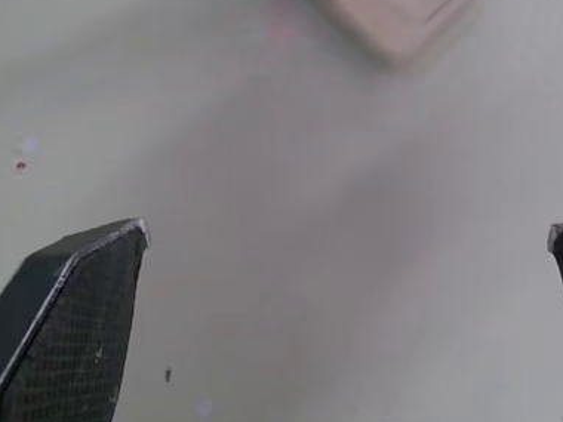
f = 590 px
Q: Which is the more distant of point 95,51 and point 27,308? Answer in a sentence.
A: That would be point 95,51.
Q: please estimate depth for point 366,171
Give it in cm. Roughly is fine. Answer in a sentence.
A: Point 366,171 sits about 19 centimetres away.
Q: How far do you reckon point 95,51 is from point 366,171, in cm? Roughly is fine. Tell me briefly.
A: Approximately 10 centimetres.
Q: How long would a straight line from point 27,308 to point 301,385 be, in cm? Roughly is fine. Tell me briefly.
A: 11 centimetres
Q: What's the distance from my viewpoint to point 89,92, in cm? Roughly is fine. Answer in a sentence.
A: Point 89,92 sits about 19 centimetres away.
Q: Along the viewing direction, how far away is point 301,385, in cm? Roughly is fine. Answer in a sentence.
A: The camera is 17 centimetres from point 301,385.
